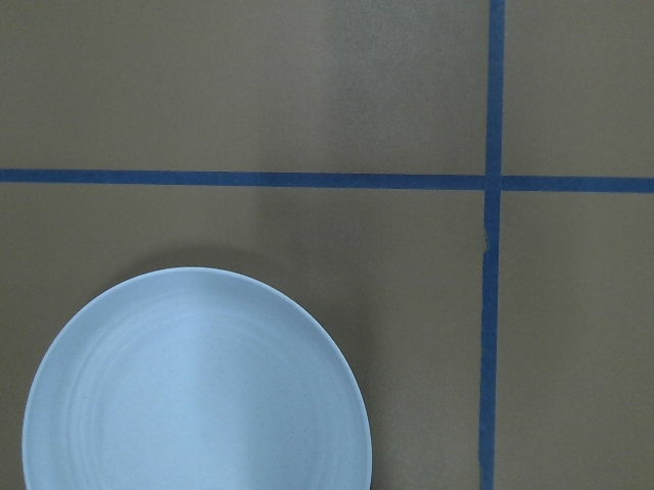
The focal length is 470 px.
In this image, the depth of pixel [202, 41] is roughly 33.9 centimetres.
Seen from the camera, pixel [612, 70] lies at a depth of 31.0 centimetres.
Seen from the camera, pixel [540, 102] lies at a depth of 31.4 centimetres.
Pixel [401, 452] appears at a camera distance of 31.3 centimetres.
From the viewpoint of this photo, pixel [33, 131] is 34.9 centimetres away.
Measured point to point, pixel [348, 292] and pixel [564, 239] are 14.5 centimetres apart.
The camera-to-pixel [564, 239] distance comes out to 30.8 centimetres.
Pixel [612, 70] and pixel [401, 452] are 28.8 centimetres apart.
